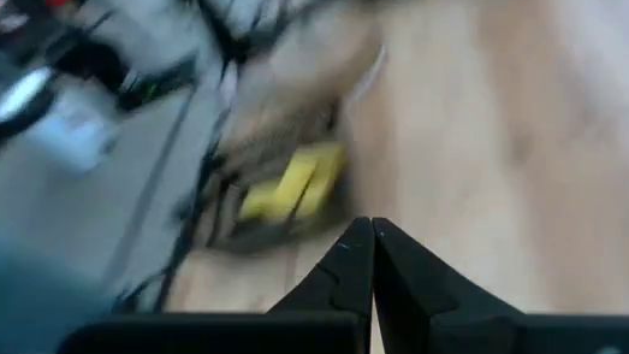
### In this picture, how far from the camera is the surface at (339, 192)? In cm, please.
32.5 centimeters.

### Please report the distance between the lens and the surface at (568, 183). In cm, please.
23.6 centimeters.

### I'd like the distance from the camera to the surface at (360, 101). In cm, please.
38.6 centimeters.

